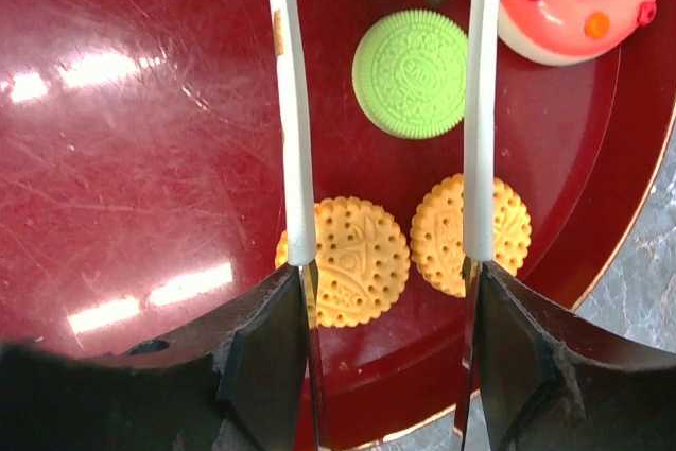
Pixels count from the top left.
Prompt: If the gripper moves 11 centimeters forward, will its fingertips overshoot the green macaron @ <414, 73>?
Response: Yes.

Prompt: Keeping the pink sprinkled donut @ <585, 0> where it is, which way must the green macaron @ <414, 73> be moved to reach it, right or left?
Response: right

